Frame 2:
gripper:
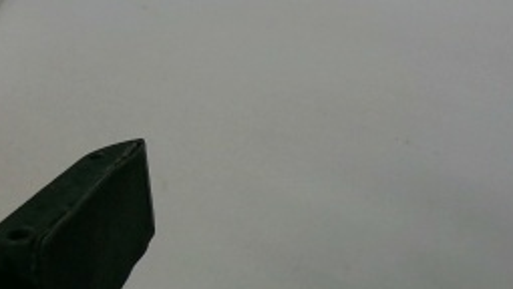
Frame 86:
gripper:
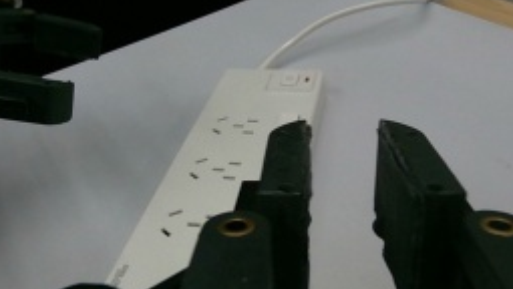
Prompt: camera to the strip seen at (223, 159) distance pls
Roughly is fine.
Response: about 11 inches

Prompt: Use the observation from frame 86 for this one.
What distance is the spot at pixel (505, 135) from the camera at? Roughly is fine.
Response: about 12 inches

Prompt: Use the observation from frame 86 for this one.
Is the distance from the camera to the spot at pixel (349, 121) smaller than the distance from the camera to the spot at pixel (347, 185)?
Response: no

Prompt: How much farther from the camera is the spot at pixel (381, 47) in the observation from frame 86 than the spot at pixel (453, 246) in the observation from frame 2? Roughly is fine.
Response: 10 inches

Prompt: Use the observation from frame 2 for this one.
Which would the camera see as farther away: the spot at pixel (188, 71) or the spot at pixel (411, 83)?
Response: the spot at pixel (188, 71)

